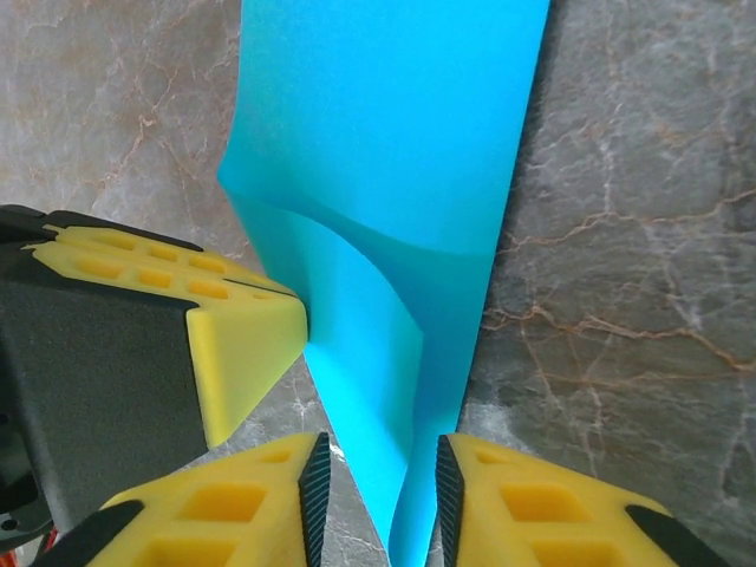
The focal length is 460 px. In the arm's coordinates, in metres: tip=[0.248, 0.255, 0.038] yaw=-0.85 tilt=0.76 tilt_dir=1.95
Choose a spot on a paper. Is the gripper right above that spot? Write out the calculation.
Paper: pixel (366, 174)
Where the gripper would land: (444, 414)
Error right in the image ≈ -0.023 m
Error up in the image ≈ 0.055 m
Image right, in the arm's axes = (cos(yaw), sin(yaw)) = (cos(-0.85), sin(-0.85)) = (0.660, -0.751)
Image up, in the arm's axes = (-sin(yaw), cos(yaw)) = (0.751, 0.660)
Move = error right × image right + error up × image up = -0.023 × (0.660, -0.751) + 0.055 × (0.751, 0.660) = (0.026, 0.054) m
New position = tip + move = (0.248, 0.255) + (0.026, 0.054) = (0.274, 0.309) m
Distance to move = √(0.026² + 0.054²) = 0.060 m
Lined up (within 0.02 m)? 0.060 ≥ 0.02, so no
